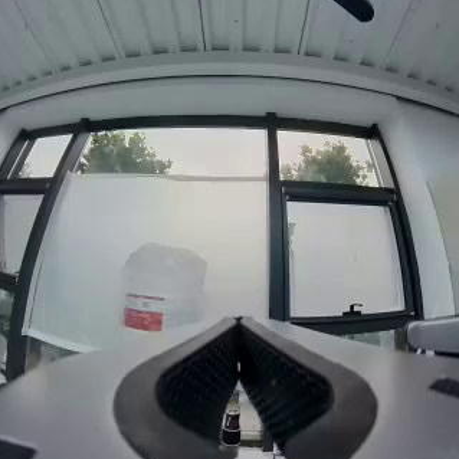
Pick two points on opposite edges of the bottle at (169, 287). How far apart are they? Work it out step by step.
True size ≈ 23.9 cm
Endpoints: (124, 287), (203, 287)
Size in pixels = 203 - 124 = 79 px
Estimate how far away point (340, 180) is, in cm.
149.0
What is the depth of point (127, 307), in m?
0.57
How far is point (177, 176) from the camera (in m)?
1.50
